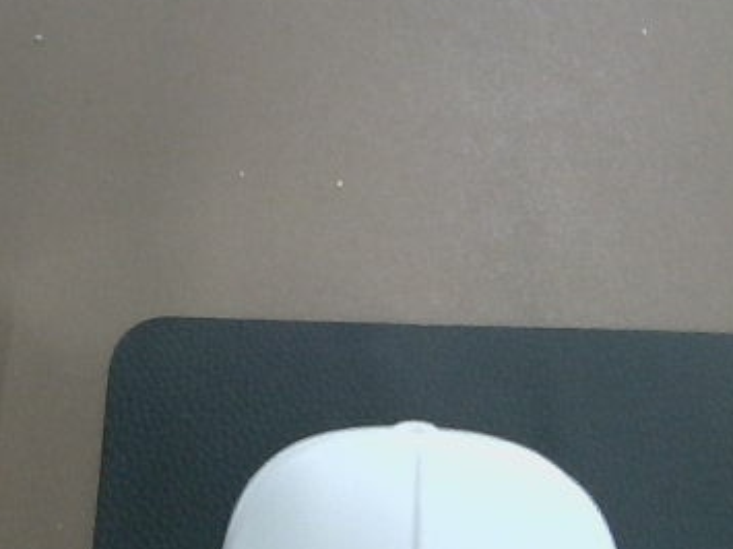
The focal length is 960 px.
For this image, determine the depth of the spot at (x=566, y=54). In centimetres, please. Leave out the unit.
23.9

What's the depth to the spot at (x=13, y=170)? In centimetres, please. Leave out the unit.
21.4

Estimate the real-world distance between the spot at (x=257, y=87) and the spot at (x=566, y=54). In centimetres, please. Leave out the unit.
7.7

Give me the depth of the spot at (x=678, y=67). In centimetres, please. Leave out the unit.
24.1

Give me the range from the camera to the spot at (x=395, y=81). In centimetres, please. Leave out the unit.
23.2

Compared with the spot at (x=473, y=517), is the spot at (x=257, y=87) farther from the camera?
Yes

From the camera, how far is the spot at (x=653, y=479)? In centimetres, please. Leave out the unit.
20.0

